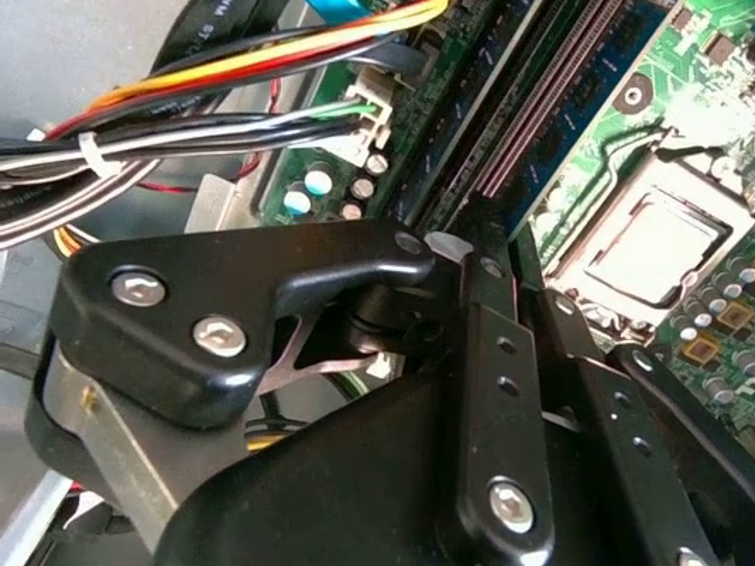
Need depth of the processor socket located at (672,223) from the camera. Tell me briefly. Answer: Depth: 0.181 m.
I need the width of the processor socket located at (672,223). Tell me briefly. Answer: Around 0.056 m, I'd say.
